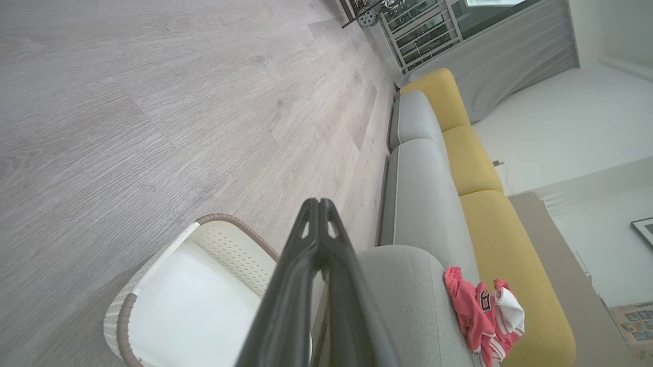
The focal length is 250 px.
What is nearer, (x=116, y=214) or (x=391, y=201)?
(x=116, y=214)

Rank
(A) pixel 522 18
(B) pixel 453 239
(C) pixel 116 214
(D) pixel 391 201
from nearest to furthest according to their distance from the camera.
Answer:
(C) pixel 116 214 < (B) pixel 453 239 < (D) pixel 391 201 < (A) pixel 522 18

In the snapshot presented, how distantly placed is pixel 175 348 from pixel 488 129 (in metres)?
3.698

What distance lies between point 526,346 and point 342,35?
7.475 ft

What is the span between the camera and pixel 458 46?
10.687ft

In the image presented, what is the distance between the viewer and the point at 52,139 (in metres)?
0.371

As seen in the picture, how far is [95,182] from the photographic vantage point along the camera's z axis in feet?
1.321

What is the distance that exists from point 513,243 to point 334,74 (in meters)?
1.501

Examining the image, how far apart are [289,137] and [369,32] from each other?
9.863 ft

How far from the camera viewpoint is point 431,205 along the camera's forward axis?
47.88 inches

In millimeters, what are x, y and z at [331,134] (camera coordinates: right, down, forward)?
(33, -198, 1234)

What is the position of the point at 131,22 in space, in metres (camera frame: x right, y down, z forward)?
(-0.440, -0.348, 0.547)

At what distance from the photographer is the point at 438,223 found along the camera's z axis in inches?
43.52

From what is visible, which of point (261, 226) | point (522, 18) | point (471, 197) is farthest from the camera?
point (522, 18)

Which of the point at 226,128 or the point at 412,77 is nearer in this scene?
the point at 226,128

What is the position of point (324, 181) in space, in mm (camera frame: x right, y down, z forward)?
(-2, 26, 1026)

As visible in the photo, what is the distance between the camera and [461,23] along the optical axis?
3.336 meters

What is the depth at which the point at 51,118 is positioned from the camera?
378 mm

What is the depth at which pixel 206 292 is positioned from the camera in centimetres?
43.3

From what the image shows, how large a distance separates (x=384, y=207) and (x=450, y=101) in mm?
2078

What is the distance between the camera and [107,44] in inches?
19.19

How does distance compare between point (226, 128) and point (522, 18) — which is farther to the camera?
point (522, 18)

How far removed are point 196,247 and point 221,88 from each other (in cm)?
47.3
